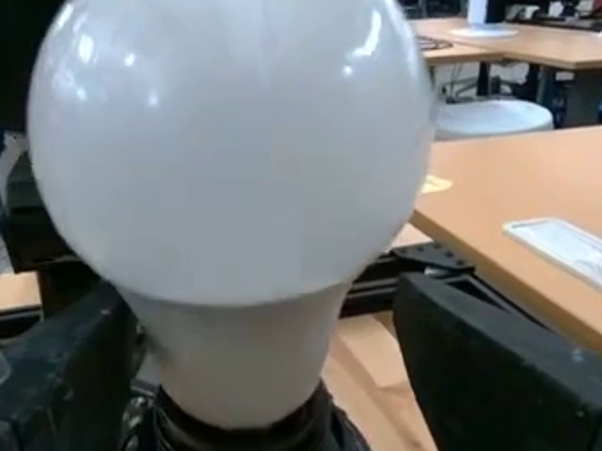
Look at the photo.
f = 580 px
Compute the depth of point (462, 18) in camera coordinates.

317.2 centimeters

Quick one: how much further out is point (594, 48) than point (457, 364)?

232.4 centimeters

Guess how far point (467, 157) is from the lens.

102.2 centimeters

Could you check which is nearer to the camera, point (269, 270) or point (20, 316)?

point (269, 270)

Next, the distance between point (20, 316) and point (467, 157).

78.0 centimeters

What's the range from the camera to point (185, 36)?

7.1 centimeters

